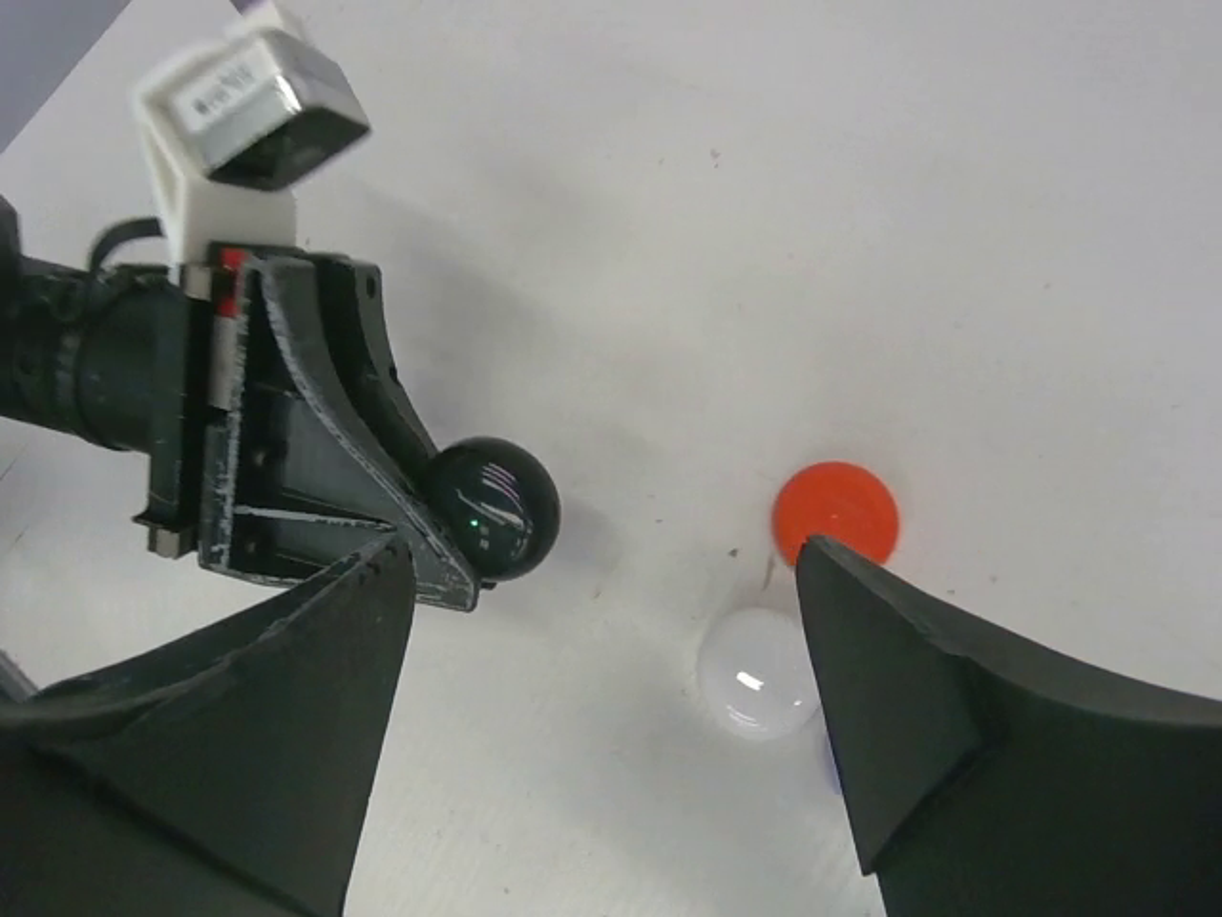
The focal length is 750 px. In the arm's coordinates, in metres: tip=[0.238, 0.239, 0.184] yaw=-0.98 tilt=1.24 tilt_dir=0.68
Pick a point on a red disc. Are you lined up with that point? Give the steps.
Red disc: at (837, 501)
Spot straight below the gripper: (704, 641)
Gap right in the picture ≈ 0.055 m
Gap up in the picture ≈ 0.052 m
Picture right, in the arm's axes = (cos(yaw), sin(yaw)) = (cos(-0.98), sin(-0.98)) = (0.557, -0.830)
Picture up, in the arm's axes = (-sin(yaw), cos(yaw)) = (0.830, 0.557)
Move = gap right · picture right + gap up · picture up = 0.055 · (0.557, -0.830) + 0.052 · (0.830, 0.557) = (0.074, -0.017) m
Target = tip + move = (0.238, 0.239) + (0.074, -0.017) = (0.312, 0.222) m
Distance to move = √(0.074² + (-0.017)²) = 0.076 m
Lined up (within 0.02 m)? 0.076 ≥ 0.02, so no
